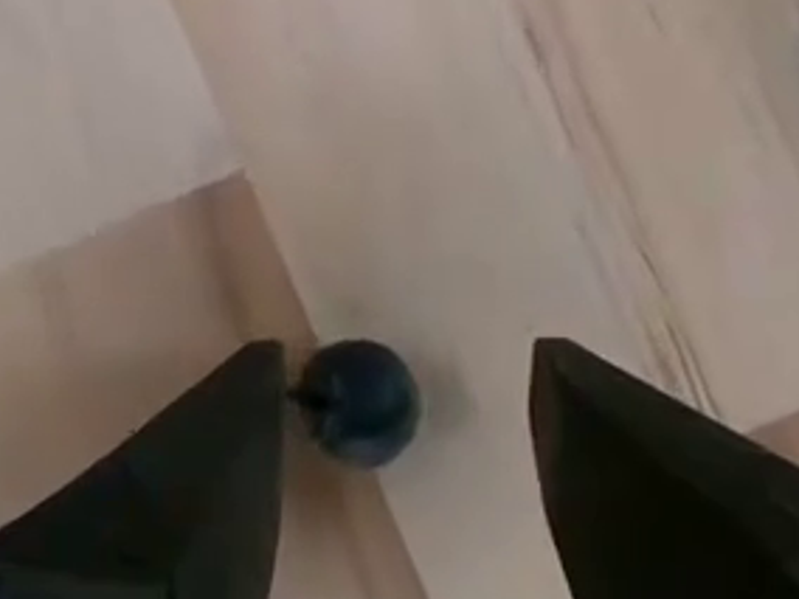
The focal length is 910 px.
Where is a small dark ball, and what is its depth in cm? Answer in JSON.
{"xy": [358, 403], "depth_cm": 10.8}
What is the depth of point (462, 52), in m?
0.112
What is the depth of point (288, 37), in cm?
11.3
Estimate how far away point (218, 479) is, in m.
0.071
